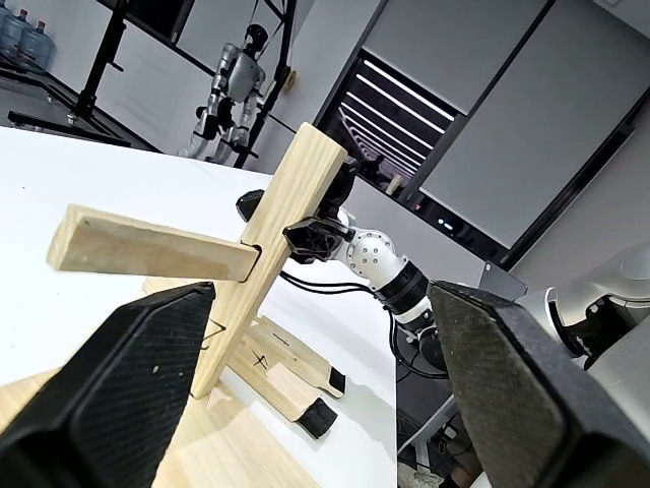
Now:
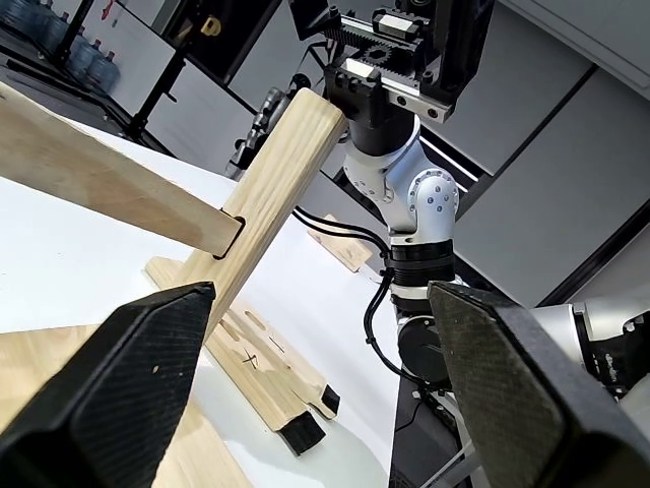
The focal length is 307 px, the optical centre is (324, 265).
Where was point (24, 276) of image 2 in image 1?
[32, 325]
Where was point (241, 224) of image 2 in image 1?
moved
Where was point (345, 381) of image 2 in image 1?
[347, 356]
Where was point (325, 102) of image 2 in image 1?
moved
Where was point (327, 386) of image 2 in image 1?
[332, 368]
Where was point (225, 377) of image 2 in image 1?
[240, 380]
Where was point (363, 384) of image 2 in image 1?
[363, 355]
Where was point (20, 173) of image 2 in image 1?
moved
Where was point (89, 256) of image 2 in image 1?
[86, 287]
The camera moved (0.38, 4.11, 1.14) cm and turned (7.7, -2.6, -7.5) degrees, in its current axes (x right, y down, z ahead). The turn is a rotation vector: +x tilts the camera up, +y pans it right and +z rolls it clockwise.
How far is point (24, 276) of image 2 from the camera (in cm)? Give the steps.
Same point in image 1: (32, 325)
Lens distortion: small
Without the rotation = (32, 325) rotated by (-7.7, 2.6, 7.5) degrees = (42, 328)
Disparity in y = 328 - 276 = 52 px
Pixels from centre = 328 - 265 = 63 px
Depth = (focal length * move down - pixels from centre * move ahead) / disparity = (307 * 4.11 - 63 * 1.14) / 52 = (1261.77 - 71.82) / 52 = 1189.95 / 52 = 22.9 cm
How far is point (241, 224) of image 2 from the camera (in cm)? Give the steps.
Same point in image 1: it moved, so can't triangulate
Estimated depth ~ 22.4 cm
